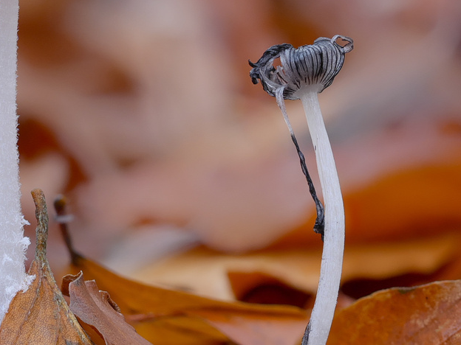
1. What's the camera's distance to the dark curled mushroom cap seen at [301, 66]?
~6.1 inches
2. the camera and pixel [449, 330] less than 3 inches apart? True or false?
false
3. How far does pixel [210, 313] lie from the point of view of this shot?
~7.6 inches
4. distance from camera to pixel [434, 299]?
~6.7 inches
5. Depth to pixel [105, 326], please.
~6.0 inches
